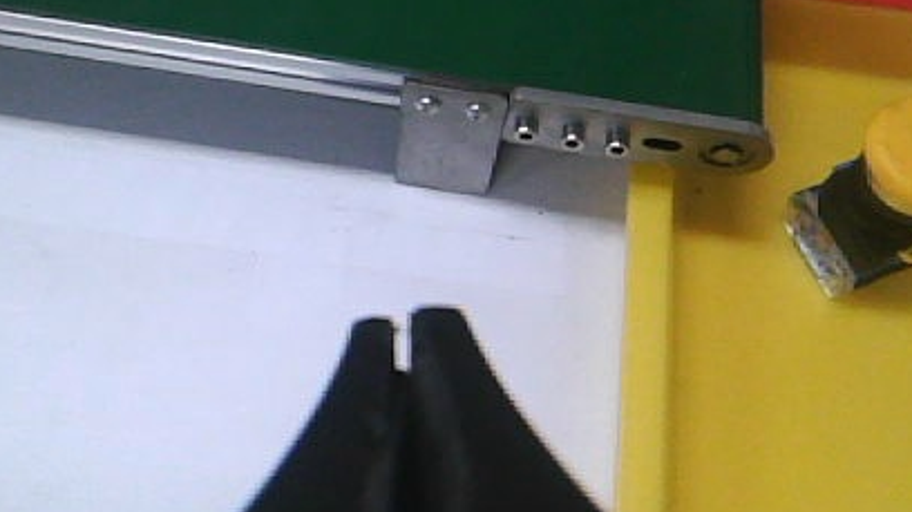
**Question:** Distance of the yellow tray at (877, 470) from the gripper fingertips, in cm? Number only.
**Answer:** 28.8

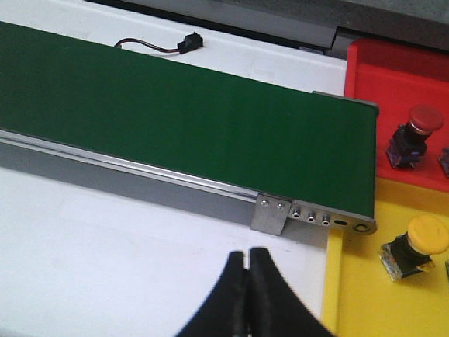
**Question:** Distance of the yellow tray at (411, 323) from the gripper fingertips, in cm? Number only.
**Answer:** 31.0

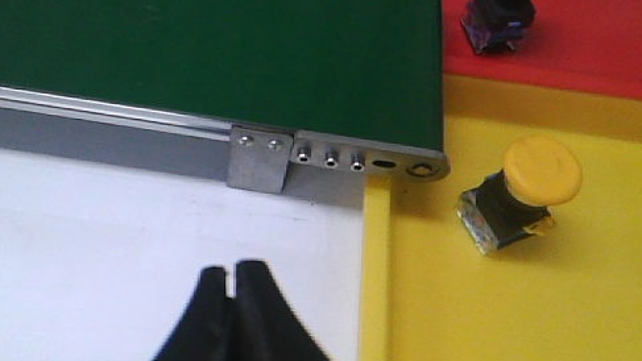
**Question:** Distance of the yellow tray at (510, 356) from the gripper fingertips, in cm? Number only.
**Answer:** 28.8

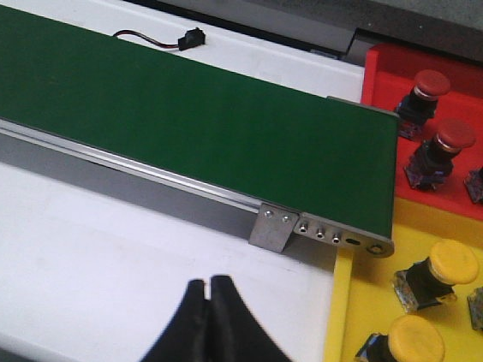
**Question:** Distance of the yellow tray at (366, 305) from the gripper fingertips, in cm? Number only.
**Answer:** 30.9

